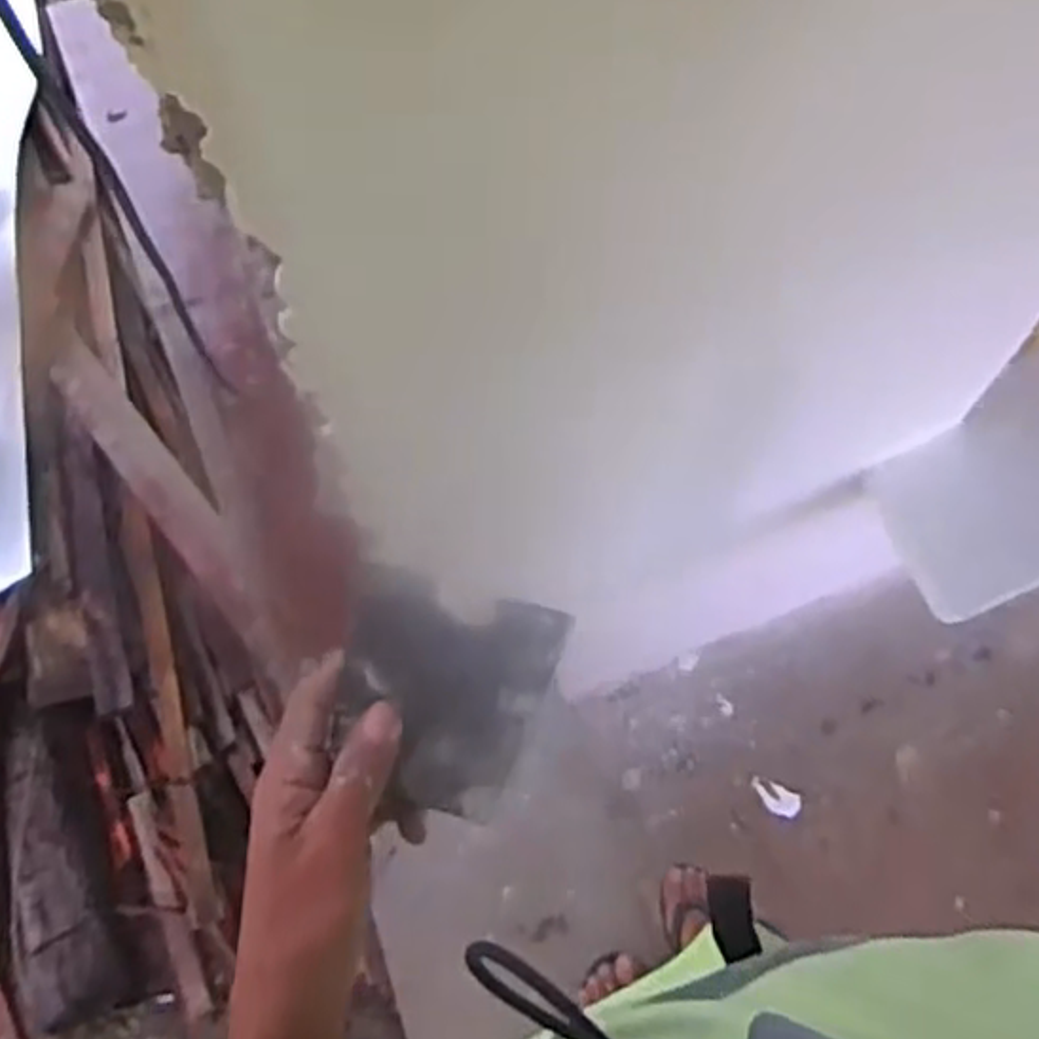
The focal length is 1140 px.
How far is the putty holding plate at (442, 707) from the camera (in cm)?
50.5
